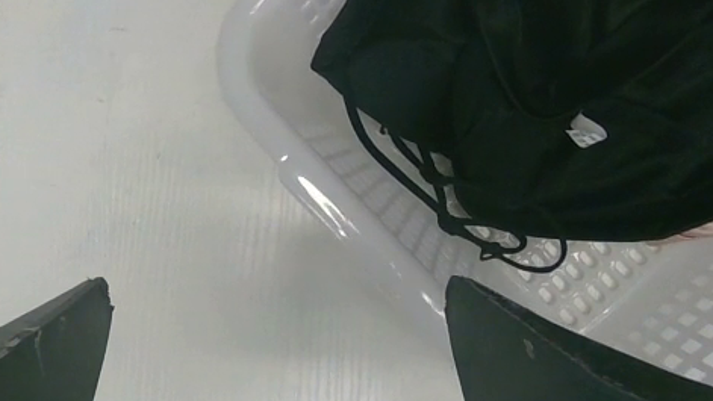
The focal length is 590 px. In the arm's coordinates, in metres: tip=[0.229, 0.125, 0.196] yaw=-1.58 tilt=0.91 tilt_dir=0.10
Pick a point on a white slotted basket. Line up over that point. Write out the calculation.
White slotted basket: at (681, 306)
Where the gripper would land: (328, 260)
Offset right in the picture: about 0.172 m
Offset up in the picture: about -0.021 m
Picture right, in the arm's axes = (cos(yaw), sin(yaw)) = (cos(-1.58), sin(-1.58)) = (-0.009, -1.000)
Picture up, in the arm's axes = (-sin(yaw), cos(yaw)) = (1.000, -0.009)
Move = offset right * picture right + offset up * picture up = 0.172 * (-0.009, -1.000) + (-0.021) * (1.000, -0.009) = (-0.023, -0.172) m
Goal = tip + move = (0.229, 0.125) + (-0.023, -0.172) = (0.206, -0.047) m
Distance to move = sqrt((-0.023)^2 + (-0.172)^2) = 0.174 m
Lined up before the move (within 0.02 m)? 0.174 >= 0.02, so no
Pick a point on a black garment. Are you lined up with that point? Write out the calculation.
Black garment: at (500, 26)
Where the gripper would land: (328, 260)
Offset right in the picture: about 0.076 m
Offset up in the picture: about 0.097 m
Picture right, in the arm's axes = (cos(yaw), sin(yaw)) = (cos(-1.58), sin(-1.58)) = (-0.009, -1.000)
Picture up, in the arm's axes = (-sin(yaw), cos(yaw)) = (1.000, -0.009)
Move = offset right * picture right + offset up * picture up = 0.076 * (-0.009, -1.000) + 0.097 * (1.000, -0.009) = (0.096, -0.077) m
Goal = tip + move = (0.229, 0.125) + (0.096, -0.077) = (0.325, 0.048) m
Distance to move = sqrt(0.096^2 + (-0.077)^2) = 0.123 m
Lined up (within 0.02 m)? 0.123 >= 0.02, so no
